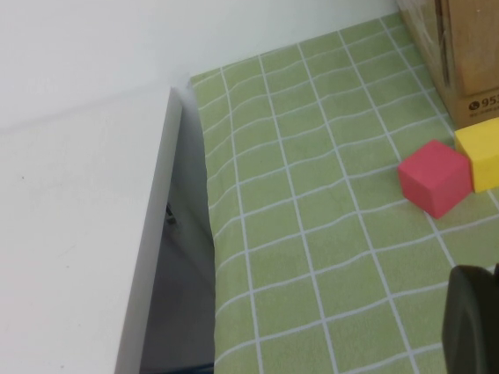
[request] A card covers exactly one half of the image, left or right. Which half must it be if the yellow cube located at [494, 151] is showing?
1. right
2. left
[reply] 2.
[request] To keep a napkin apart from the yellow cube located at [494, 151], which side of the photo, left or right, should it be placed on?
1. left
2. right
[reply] 1.
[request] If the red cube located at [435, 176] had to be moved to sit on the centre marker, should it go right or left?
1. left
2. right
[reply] 1.
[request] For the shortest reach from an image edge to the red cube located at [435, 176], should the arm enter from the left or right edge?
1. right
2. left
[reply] 1.
